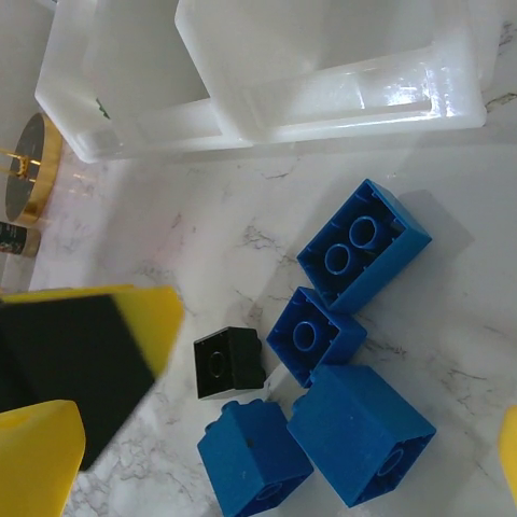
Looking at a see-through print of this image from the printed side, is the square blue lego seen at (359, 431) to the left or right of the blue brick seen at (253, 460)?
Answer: right
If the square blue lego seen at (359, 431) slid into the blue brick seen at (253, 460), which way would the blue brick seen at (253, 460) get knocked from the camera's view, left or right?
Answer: left
